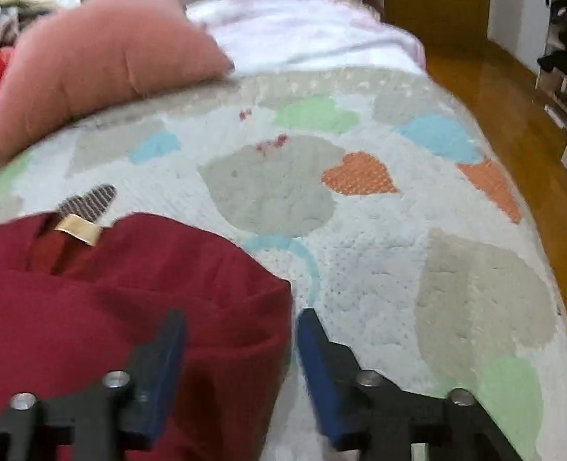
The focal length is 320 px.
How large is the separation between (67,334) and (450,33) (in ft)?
9.975

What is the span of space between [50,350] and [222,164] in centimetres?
21.3

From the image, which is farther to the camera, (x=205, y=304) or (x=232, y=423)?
(x=205, y=304)

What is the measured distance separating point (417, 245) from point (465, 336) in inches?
2.90

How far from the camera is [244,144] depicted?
0.309 m

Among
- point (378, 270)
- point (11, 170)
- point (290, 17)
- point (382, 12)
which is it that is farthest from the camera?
point (382, 12)

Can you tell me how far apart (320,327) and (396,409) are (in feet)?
0.150

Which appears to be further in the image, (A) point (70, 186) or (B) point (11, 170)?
(B) point (11, 170)

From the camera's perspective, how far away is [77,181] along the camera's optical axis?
0.306 meters

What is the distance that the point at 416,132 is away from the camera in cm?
30.8

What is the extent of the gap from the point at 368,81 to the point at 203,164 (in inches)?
10.12

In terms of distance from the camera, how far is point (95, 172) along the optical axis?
0.312m

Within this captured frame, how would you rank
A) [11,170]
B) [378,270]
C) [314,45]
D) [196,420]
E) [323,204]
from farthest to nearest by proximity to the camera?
[314,45], [11,170], [323,204], [378,270], [196,420]

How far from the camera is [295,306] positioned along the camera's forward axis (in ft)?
0.646

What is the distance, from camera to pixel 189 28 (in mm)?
385

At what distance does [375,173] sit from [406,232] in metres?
0.067

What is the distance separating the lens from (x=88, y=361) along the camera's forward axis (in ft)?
0.459

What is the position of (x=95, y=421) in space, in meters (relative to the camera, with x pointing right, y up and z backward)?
(-0.042, -0.045, -0.055)

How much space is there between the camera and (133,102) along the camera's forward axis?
406 millimetres

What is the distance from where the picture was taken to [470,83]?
1650mm

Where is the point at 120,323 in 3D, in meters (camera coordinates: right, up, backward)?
(-0.092, -0.054, -0.161)

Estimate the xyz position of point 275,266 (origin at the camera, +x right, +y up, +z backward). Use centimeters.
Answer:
(-0.5, -2.4, -21.6)

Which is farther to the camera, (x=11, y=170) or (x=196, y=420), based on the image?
(x=11, y=170)
